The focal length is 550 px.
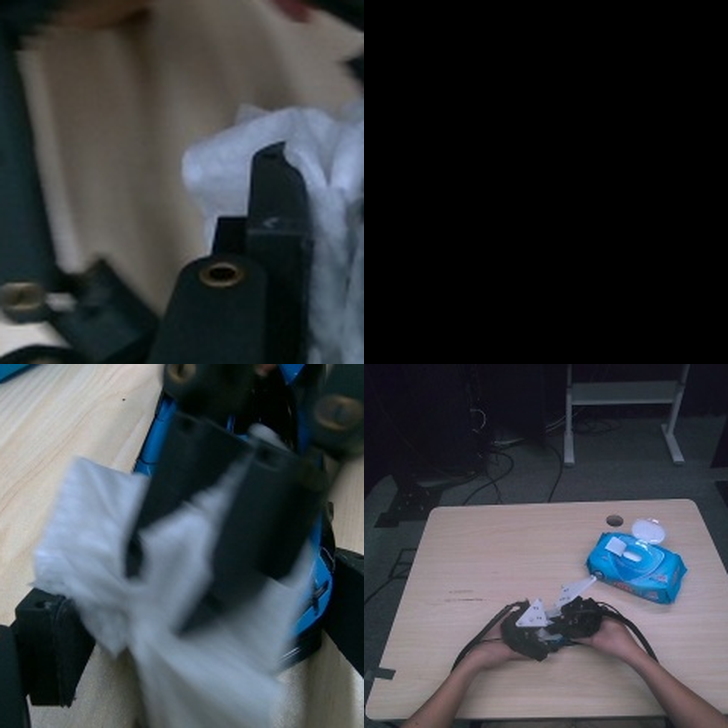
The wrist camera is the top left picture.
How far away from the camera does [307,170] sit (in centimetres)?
8.1

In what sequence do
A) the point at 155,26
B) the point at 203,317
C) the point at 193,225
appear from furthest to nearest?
the point at 155,26 → the point at 193,225 → the point at 203,317

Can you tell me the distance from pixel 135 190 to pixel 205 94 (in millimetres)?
35

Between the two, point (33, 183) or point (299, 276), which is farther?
point (33, 183)

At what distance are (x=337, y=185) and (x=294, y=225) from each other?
0.54 inches

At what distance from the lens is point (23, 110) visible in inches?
3.62

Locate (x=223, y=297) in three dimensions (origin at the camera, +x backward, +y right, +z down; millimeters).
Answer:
(-64, 5, 13)

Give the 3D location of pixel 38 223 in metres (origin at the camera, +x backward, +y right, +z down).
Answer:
(-0.094, -0.022, 0.007)

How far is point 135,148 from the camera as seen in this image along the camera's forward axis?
158mm

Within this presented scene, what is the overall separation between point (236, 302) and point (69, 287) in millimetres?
42

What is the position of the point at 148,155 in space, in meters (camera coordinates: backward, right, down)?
(-0.156, -0.009, -0.008)

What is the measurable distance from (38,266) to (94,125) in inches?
2.98

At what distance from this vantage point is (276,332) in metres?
0.07

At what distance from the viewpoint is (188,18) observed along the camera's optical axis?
0.17 meters

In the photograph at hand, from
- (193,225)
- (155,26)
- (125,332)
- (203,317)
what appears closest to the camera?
(203,317)

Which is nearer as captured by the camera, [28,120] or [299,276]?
[299,276]

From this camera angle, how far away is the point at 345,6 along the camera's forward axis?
0.331 ft

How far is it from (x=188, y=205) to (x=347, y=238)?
7.1 cm

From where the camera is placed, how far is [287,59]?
0.16 m

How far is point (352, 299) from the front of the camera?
7.9cm

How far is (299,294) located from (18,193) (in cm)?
4.8

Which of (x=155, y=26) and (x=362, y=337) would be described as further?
(x=155, y=26)

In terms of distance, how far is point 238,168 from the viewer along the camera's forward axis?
91 mm
